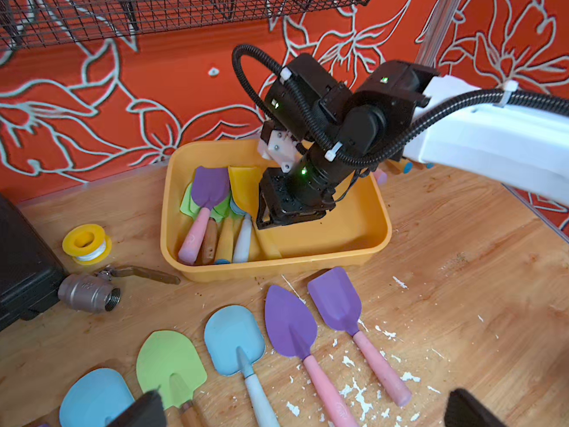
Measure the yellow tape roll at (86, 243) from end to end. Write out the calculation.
True size ~ 6.4 cm
Endpoints: (74, 228), (101, 261)
Size in the image = sqrt((101 - 74)**2 + (261 - 228)**2) = 43 px
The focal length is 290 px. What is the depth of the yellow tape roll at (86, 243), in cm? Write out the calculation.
Depth = focal length * true size / size in the image = 290 * 6.4 / 43 = 43.2 cm
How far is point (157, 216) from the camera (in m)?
0.52
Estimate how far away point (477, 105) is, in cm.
22.7
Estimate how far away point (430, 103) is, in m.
0.24
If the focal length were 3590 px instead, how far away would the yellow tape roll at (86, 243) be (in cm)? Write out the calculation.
Depth = focal length * true size / size in the image = 3590 * 6.4 / 43 = 534.3 cm
